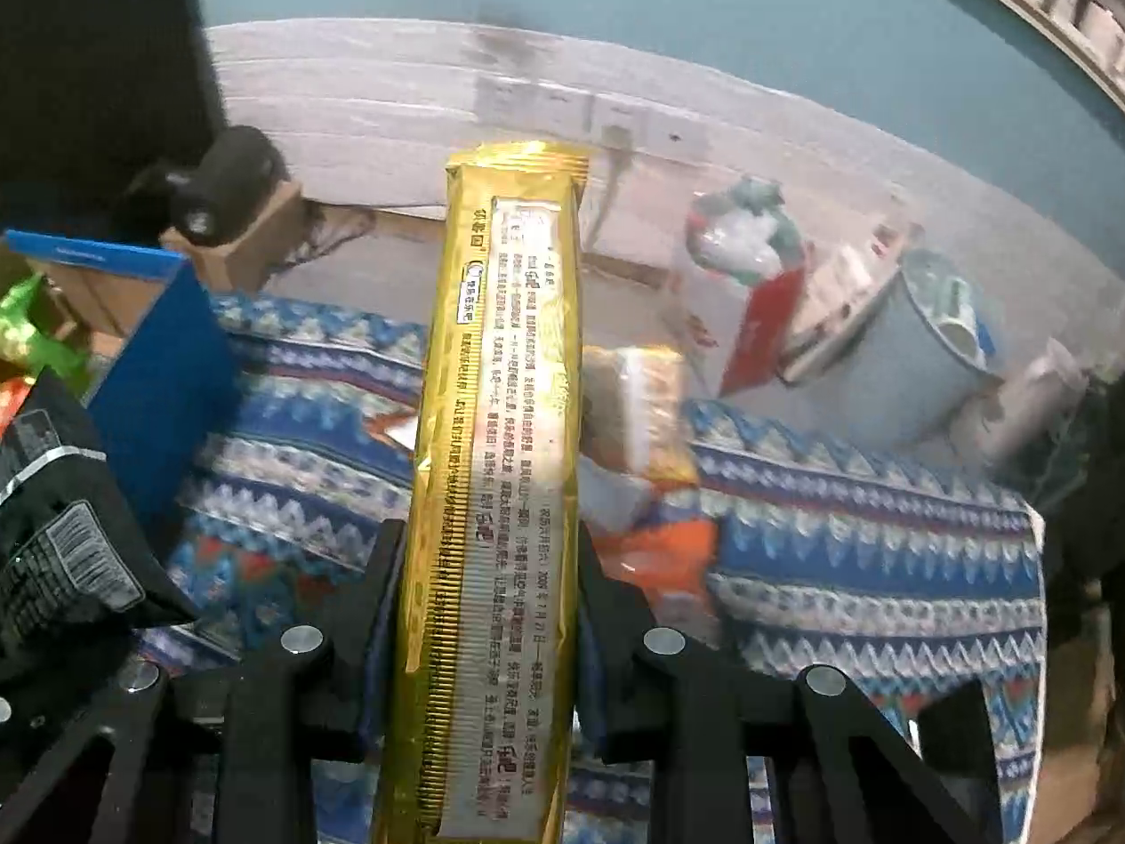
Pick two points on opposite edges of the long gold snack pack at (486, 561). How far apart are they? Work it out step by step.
True size ≈ 2.9 cm
Opposite edges: (407, 552), (575, 572)
Apparent size = √((575 − 407)² + (572 − 552)²) = 169 px
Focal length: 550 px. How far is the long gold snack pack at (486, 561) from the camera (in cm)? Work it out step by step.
Depth = focal length × true size / apparent size = 550 × 2.9 / 169 = 9.4 cm
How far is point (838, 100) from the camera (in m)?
0.555
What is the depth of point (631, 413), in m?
0.292
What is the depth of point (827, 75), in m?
0.533
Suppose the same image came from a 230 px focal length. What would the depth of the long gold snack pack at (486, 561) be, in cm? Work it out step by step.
Depth = focal length × true size / apparent size = 230 × 2.9 / 169 = 3.9 cm
